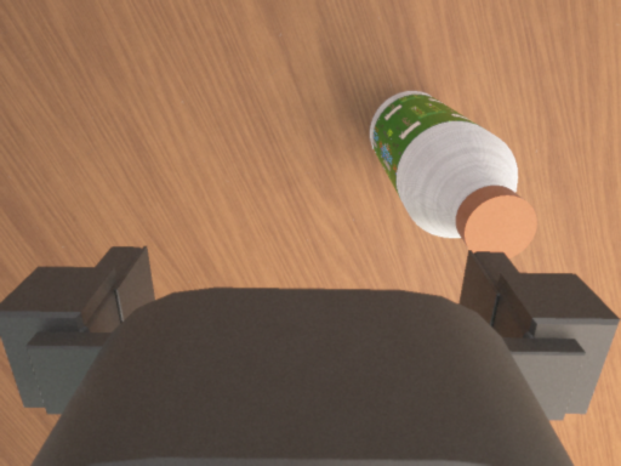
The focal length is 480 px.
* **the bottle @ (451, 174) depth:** 9 inches
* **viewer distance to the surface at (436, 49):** 13 inches
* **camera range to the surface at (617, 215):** 16 inches
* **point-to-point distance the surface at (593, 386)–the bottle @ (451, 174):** 5 inches
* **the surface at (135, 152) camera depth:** 14 inches
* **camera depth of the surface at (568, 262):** 16 inches
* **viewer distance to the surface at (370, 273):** 16 inches
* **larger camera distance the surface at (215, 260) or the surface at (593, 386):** the surface at (215, 260)
